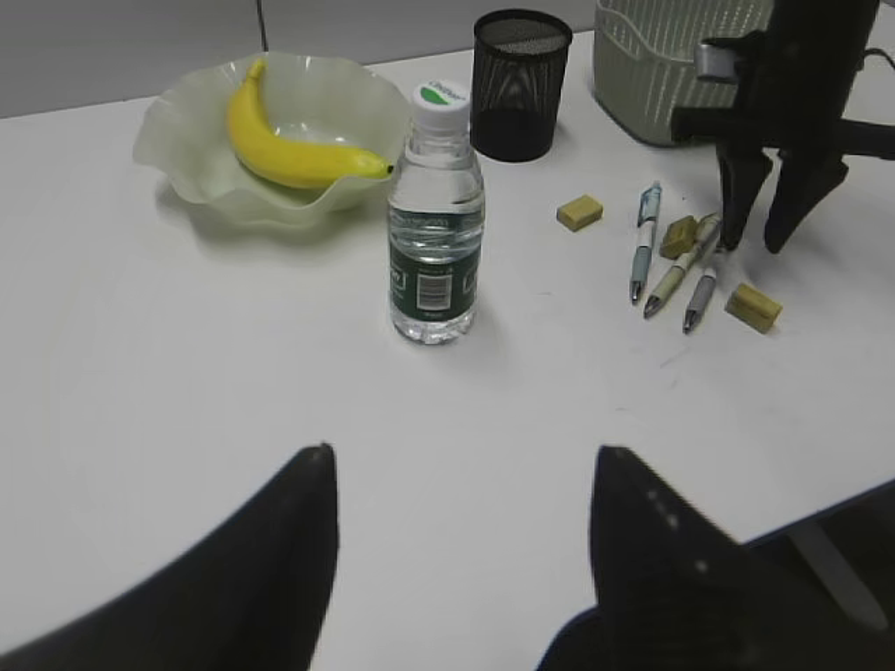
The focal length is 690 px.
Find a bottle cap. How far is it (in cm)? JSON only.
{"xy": [439, 101], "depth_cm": 34.1}
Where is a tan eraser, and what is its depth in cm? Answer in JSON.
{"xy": [579, 213], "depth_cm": 53.8}
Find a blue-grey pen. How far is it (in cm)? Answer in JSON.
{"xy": [650, 199], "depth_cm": 56.1}
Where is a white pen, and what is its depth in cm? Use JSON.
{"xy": [673, 278], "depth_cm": 49.5}
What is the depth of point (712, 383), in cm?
44.2
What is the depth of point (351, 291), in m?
0.484
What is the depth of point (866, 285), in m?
0.511
